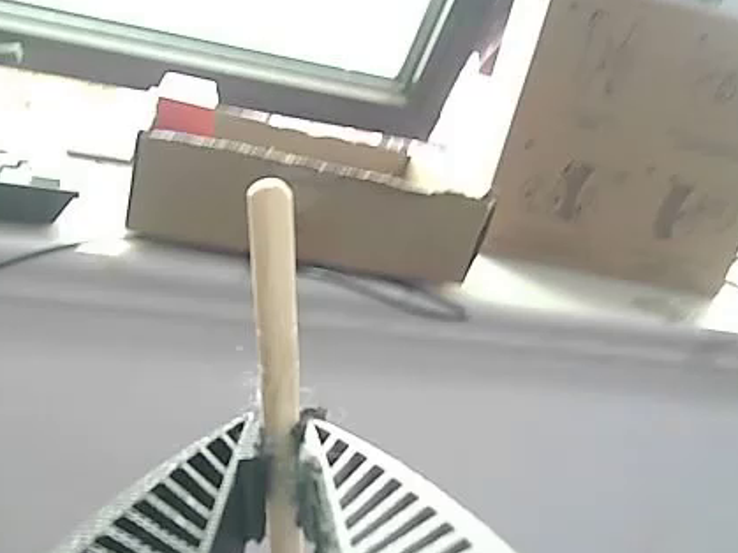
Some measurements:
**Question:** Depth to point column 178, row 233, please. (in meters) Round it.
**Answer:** The depth is 0.39 m.

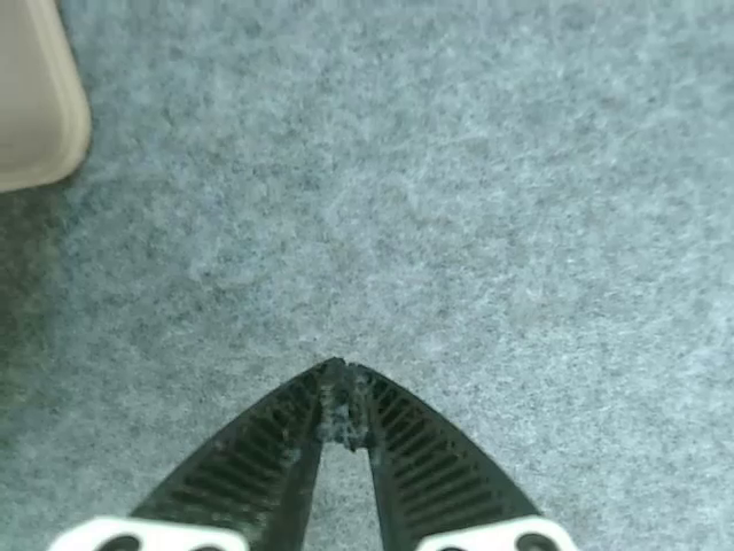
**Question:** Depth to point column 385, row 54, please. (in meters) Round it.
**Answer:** The depth is 0.14 m.

